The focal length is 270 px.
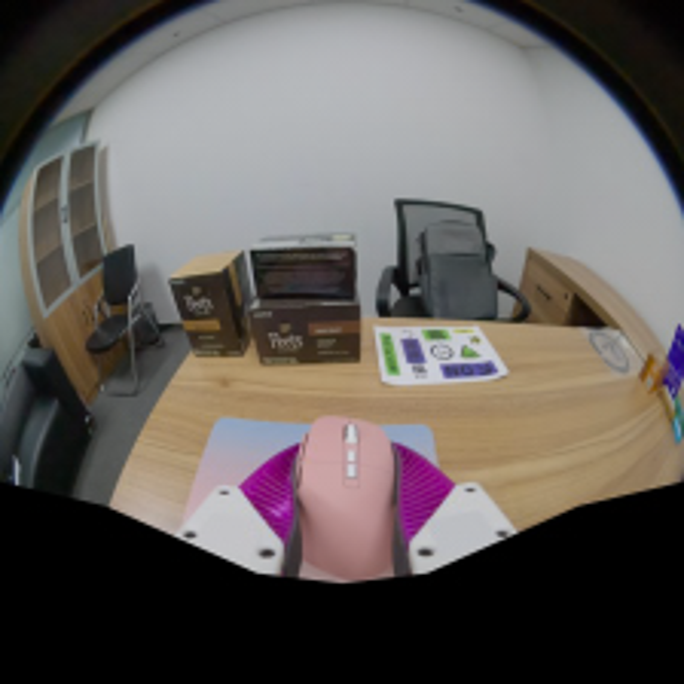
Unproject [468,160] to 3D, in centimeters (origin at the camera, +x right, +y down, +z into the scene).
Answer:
(72.0, -103.3, 112.7)

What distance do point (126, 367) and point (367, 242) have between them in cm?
190.9

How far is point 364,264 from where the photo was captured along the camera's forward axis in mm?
1562

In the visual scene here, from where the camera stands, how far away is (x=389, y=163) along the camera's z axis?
120.8 centimetres

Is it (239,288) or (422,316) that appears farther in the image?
(422,316)

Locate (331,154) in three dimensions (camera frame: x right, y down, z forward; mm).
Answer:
(-61, -1021, 1196)

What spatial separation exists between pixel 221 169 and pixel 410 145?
110.2 cm

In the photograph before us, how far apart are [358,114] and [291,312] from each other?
54.70 inches

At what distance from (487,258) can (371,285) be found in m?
0.80

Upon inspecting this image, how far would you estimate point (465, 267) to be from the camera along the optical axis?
0.94 m

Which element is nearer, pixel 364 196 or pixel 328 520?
pixel 328 520

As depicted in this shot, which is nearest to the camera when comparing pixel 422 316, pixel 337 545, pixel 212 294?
pixel 337 545

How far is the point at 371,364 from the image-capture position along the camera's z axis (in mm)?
388

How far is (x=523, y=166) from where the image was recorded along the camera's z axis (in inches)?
41.72

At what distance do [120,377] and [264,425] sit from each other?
1.86 meters

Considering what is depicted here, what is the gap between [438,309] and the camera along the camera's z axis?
0.94 meters

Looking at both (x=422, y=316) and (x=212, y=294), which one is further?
(x=422, y=316)

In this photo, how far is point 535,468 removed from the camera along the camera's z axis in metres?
0.22

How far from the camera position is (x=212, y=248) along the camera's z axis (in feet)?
4.99

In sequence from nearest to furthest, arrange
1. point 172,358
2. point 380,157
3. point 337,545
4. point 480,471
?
point 337,545
point 480,471
point 380,157
point 172,358

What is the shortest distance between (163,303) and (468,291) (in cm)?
207.3

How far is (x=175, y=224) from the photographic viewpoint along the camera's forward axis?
4.627 ft

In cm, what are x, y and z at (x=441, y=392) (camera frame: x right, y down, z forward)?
(13.2, 6.8, 33.7)
